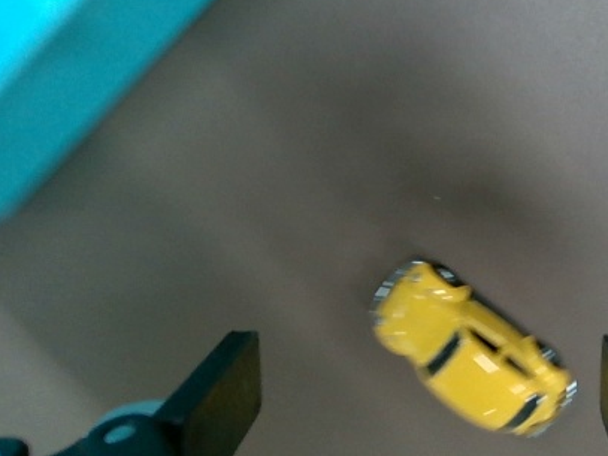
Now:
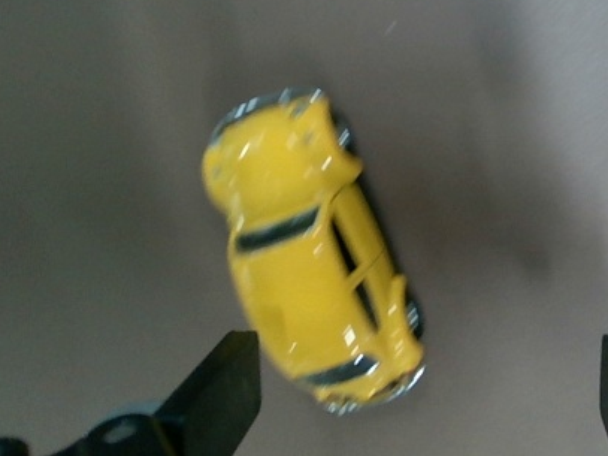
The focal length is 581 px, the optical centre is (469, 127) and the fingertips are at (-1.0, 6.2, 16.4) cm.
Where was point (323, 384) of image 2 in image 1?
[518, 423]
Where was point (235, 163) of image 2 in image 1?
[398, 325]
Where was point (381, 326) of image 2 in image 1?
[531, 373]
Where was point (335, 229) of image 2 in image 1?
[474, 332]
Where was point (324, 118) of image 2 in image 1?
[432, 272]
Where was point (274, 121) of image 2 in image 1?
[406, 290]
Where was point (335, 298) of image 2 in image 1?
[498, 371]
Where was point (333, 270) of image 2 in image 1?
[486, 357]
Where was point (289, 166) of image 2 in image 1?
[429, 309]
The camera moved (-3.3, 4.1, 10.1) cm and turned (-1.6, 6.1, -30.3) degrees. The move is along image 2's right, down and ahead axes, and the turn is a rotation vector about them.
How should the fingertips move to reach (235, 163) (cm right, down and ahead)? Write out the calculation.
Same point in image 1: (398, 325)
Lens distortion: small
Corrected for the turn = (398, 325) rotated by (1.6, -6.1, 30.3) degrees = (249, 233)
Disparity in y = 233 − 163 = 70 px
Pixels from centre = 233 − 127 = 106 px
Depth = (focal length × move down − pixels from centre × move ahead) ÷ disparity = (581 × 4.1 − 106 × 10.1) ÷ 70 = (2382.1 − 1070.6) ÷ 70 = 1311.5 ÷ 70 = 18.7 cm
Right of the camera = (x − centre x) × depth ÷ focal length = (235 − 469) × 18.7 ÷ 581 = -7.5 cm
Down from the camera = (y − centre y) × depth ÷ focal length = (163 − 127) × 18.7 ÷ 581 = 1.2 cm
From the fingertips = (right, down, depth) − fingertips = (-7.5, 1.2, 18.7) − (-1.0, 6.2, 16.4) = (-6.5, -5.0, 2.3) cm
Between the fingers? no
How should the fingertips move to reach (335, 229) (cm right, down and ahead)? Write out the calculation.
Same point in image 1: (474, 332)
Lens distortion: small
Corrected for the turn = (474, 332) rotated by (1.6, -6.1, 30.3) degrees = (314, 276)
Disparity in y = 276 − 229 = 47 px
Pixels from centre = 276 − 127 = 149 px
Depth = (focal length × move down − pixels from centre × move ahead) ÷ disparity = (581 × 4.1 − 149 × 10.1) ÷ 47 = (2382.1 − 1504.9) ÷ 47 = 877.2 ÷ 47 = 18.7 cm
Right of the camera = (x − centre x) × depth ÷ focal length = (335 − 469) × 18.7 ÷ 581 = -4.3 cm
Down from the camera = (y − centre y) × depth ÷ focal length = (229 − 127) × 18.7 ÷ 581 = 3.3 cm
From the fingertips = (right, down, depth) − fingertips = (-4.3, 3.3, 18.7) − (-1.0, 6.2, 16.4) = (-3.3, -2.9, 2.3) cm
Between the fingers? no
